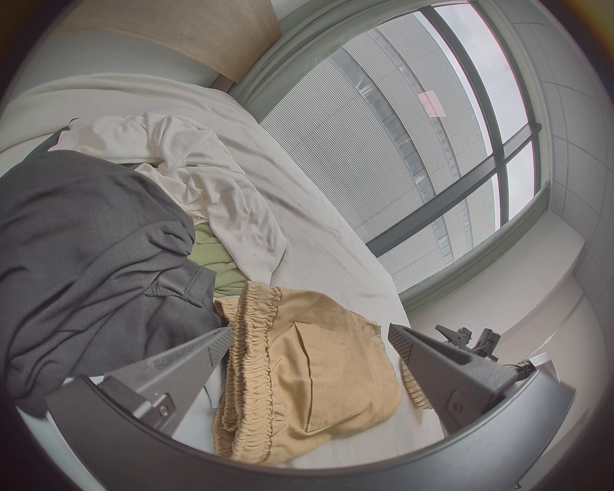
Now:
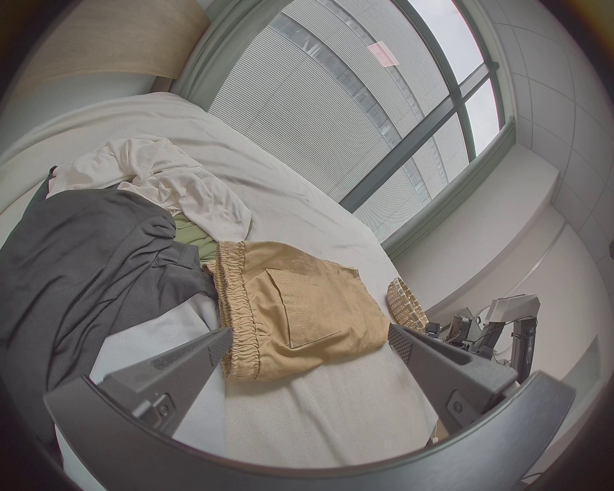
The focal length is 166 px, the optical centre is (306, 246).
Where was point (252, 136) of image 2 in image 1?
[296, 159]
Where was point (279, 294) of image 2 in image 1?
[308, 363]
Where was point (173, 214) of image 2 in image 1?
[195, 222]
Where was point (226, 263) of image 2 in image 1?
[252, 317]
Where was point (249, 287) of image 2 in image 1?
[273, 351]
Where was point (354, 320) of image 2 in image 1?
[374, 390]
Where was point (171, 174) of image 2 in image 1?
[207, 172]
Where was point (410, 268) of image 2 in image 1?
[424, 324]
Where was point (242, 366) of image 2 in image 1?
[246, 457]
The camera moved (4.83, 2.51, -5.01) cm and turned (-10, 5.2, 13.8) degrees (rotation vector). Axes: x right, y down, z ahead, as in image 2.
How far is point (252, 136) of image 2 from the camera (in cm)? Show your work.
In image 1: (296, 159)
Lens distortion: too large to triangulate
Depth by eye ≈ 95.6 cm
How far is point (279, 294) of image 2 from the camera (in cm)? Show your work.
In image 1: (308, 363)
Lens distortion: too large to triangulate
Depth by eye ≈ 21.6 cm
